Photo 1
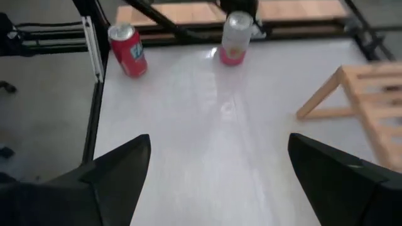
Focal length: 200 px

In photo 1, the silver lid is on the left.
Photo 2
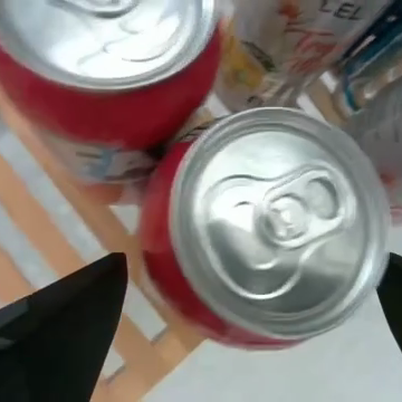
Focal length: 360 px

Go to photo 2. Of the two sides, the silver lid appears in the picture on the right.
